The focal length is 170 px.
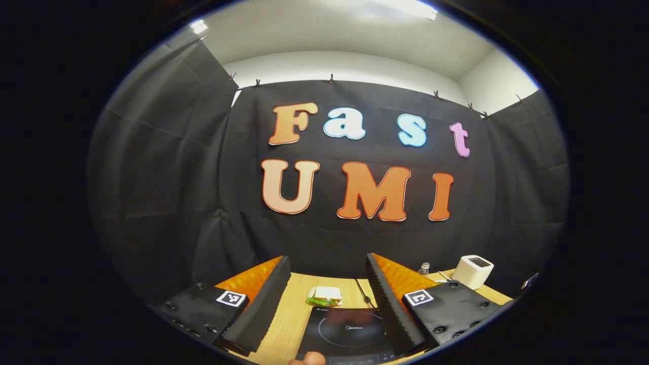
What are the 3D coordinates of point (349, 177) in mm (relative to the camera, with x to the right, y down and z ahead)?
(131, -43, 834)

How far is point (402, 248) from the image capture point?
745 mm

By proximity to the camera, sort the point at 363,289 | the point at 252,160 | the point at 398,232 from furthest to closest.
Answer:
the point at 252,160, the point at 398,232, the point at 363,289

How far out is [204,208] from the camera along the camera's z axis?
0.707 m

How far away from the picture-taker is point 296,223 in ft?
2.753

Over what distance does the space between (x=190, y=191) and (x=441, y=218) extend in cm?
136.3

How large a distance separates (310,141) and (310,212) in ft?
1.489

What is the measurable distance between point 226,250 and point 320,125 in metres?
1.058

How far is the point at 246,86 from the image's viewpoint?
3.432 feet

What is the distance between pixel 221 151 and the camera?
2.836 feet

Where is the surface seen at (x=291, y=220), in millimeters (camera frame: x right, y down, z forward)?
(-179, 223, 845)

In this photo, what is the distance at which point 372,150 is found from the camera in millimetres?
845

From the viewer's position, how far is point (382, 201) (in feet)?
2.621

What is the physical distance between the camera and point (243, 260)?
2.765ft

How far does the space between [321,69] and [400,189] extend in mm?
1270

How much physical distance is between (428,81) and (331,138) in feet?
3.921

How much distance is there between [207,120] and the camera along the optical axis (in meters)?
0.684

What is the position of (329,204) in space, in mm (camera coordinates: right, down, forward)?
(28, 117, 829)

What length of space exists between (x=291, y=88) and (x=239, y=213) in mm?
1049

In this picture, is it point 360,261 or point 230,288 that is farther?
point 360,261

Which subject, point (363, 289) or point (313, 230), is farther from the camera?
point (313, 230)

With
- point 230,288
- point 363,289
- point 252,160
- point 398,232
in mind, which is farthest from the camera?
point 252,160

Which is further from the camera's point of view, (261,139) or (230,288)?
(261,139)
